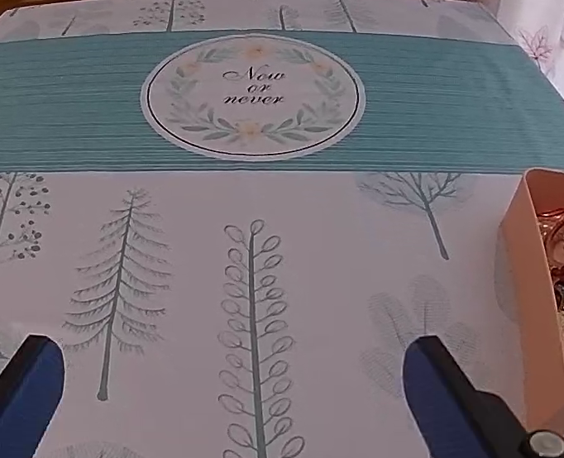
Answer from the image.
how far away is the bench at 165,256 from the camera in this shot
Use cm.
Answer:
About 33.0 centimeters.
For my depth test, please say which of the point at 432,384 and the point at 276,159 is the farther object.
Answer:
The point at 276,159.
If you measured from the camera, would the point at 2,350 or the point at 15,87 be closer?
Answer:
The point at 2,350.
